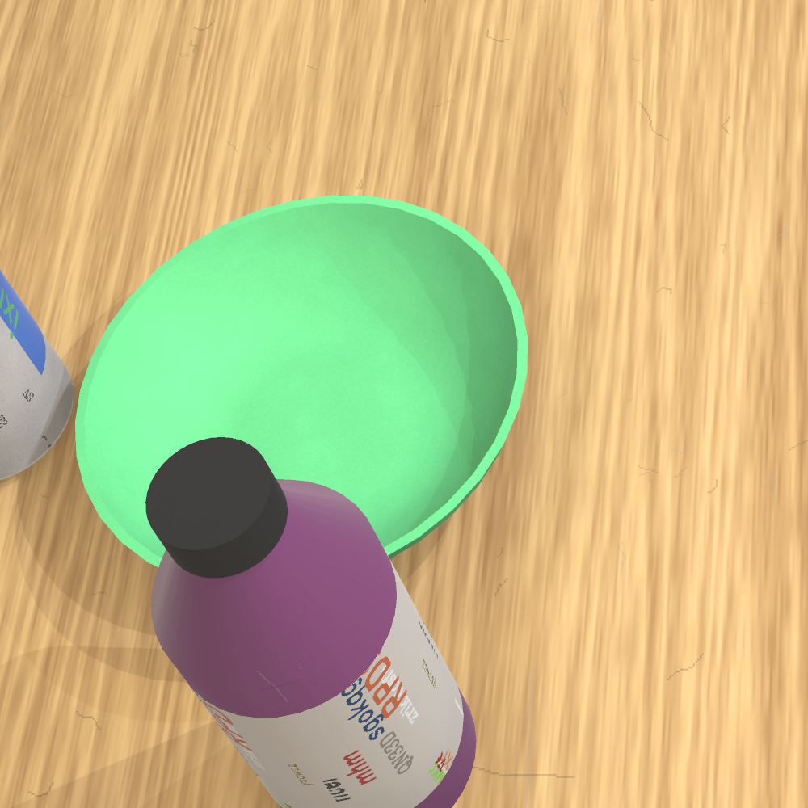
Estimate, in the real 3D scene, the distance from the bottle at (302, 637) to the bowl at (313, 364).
Around 0.186 meters.
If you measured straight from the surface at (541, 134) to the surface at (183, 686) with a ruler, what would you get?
0.216 meters
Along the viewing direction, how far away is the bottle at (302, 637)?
0.530 meters from the camera.
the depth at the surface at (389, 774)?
Around 0.581 meters.
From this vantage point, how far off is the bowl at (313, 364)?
Approximately 0.704 meters.
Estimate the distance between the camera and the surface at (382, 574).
About 0.545 meters.
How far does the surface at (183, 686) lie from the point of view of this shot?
Roughly 0.656 meters from the viewpoint.
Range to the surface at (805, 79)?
I'd say 0.720 meters.
